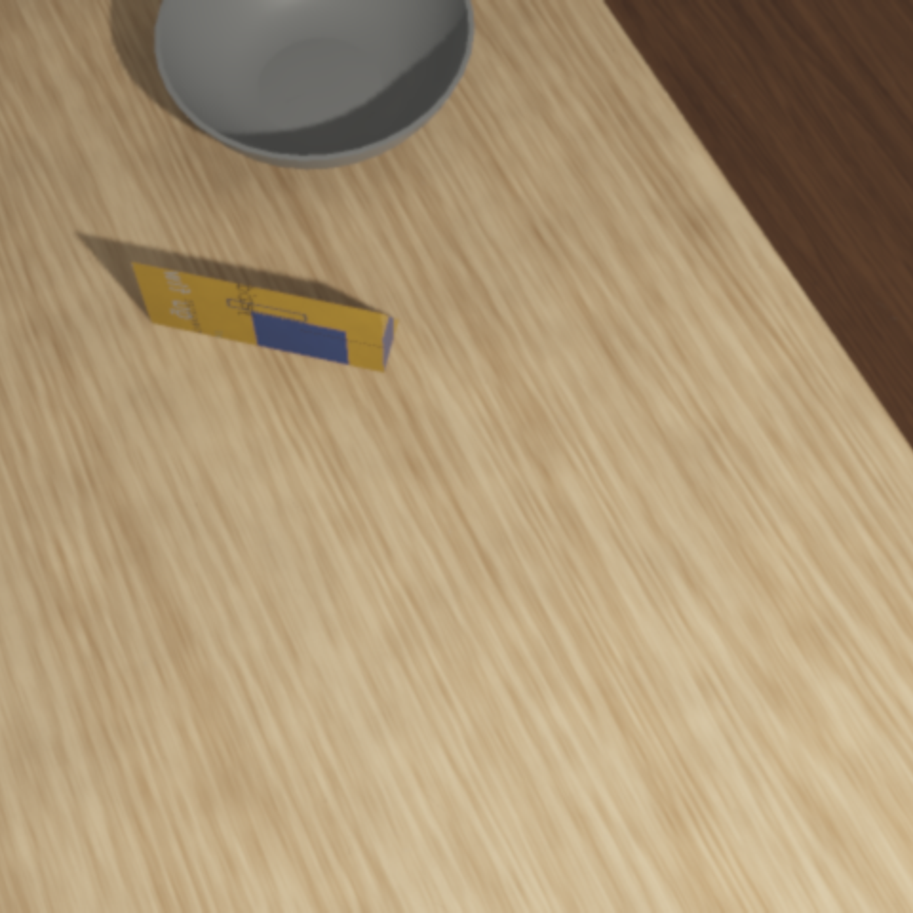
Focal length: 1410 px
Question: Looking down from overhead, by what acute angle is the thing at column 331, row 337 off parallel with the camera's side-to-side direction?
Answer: 13°

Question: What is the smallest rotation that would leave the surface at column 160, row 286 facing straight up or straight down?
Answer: 90°

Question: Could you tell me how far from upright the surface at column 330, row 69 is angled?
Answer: 90°

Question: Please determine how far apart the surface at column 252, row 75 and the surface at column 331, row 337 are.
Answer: 8 inches

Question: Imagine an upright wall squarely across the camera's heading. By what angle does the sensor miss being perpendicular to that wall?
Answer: 24°

